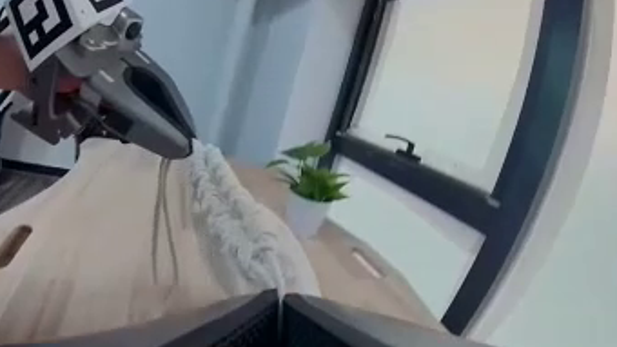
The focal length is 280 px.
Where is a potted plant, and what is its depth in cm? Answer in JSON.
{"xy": [314, 186], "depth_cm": 59.3}
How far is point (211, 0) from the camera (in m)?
1.669
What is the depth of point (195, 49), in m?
1.728
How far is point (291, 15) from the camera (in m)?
1.311
